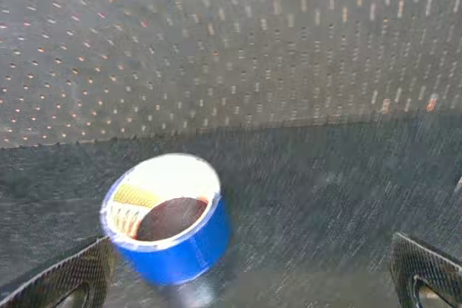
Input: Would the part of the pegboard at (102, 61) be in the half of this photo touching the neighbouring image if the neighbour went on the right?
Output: no
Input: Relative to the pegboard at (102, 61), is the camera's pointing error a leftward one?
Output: no
